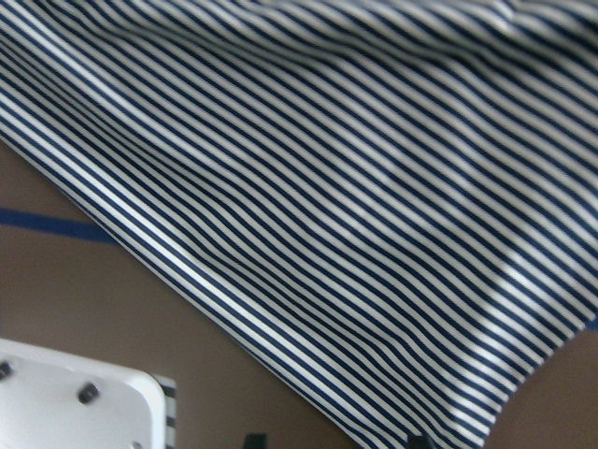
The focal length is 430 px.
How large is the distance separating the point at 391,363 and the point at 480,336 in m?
0.047

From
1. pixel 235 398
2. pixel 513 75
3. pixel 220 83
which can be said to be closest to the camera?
pixel 513 75

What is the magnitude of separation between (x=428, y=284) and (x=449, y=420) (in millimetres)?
72

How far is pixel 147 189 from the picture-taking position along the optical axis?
9.43 inches

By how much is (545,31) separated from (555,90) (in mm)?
25

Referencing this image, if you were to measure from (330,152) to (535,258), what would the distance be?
0.108m

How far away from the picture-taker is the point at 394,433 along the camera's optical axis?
0.232 meters

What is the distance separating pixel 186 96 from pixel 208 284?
100 millimetres

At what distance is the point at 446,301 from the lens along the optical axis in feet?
0.705

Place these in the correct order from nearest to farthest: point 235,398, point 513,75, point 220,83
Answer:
point 513,75 < point 220,83 < point 235,398

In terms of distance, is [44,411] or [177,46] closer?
[177,46]

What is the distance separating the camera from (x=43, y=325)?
261 mm

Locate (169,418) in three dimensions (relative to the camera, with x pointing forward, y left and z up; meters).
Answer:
(0.253, 0.076, -0.114)

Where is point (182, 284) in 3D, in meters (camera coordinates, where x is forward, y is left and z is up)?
(0.237, 0.064, -0.034)

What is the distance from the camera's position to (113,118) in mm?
235

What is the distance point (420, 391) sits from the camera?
0.226m

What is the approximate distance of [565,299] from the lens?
0.664ft

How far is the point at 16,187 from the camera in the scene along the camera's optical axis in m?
0.250

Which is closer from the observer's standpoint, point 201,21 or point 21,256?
point 201,21

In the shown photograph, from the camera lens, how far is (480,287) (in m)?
0.209

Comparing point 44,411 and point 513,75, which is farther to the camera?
point 44,411

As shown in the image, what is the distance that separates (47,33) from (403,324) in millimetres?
244

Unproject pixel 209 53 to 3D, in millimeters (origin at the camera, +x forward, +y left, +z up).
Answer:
(215, 45, 84)
